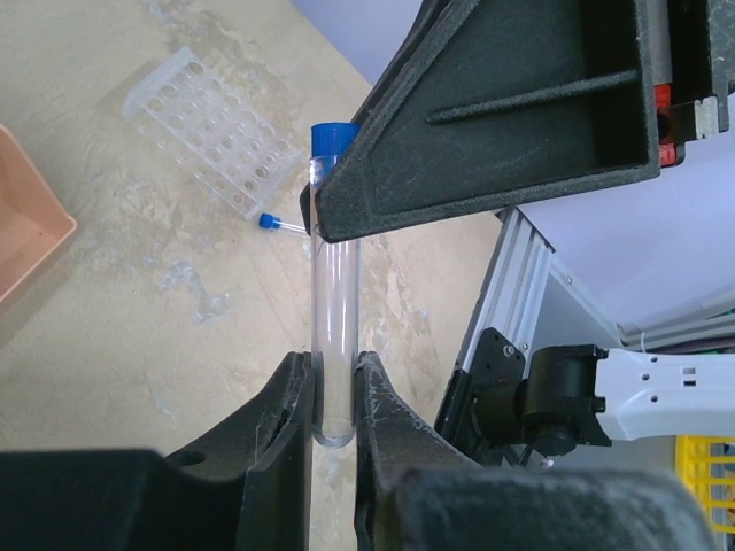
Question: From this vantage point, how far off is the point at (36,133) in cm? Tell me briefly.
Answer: Depth: 35.3 cm.

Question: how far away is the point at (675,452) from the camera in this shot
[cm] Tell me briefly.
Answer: Roughly 74.9 cm.

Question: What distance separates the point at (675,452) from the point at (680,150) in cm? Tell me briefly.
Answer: I get 79.7 cm.

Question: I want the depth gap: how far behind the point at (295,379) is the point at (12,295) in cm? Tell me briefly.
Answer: About 17.4 cm.

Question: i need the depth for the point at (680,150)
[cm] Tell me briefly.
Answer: Approximately 12.5 cm.

